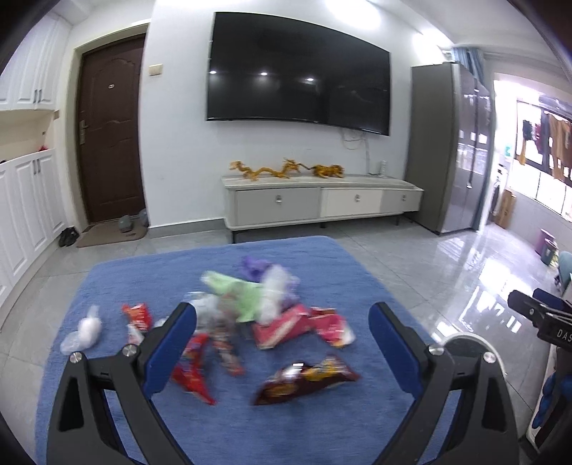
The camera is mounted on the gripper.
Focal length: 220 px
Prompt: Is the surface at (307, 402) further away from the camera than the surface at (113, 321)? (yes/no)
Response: no

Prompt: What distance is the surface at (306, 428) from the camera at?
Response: 0.156 meters

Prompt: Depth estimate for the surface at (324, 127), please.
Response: 1.666 meters

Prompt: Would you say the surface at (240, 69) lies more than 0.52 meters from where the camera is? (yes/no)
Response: yes

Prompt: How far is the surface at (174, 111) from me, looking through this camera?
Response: 1.169 meters

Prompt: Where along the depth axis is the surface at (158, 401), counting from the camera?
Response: 0.163 meters

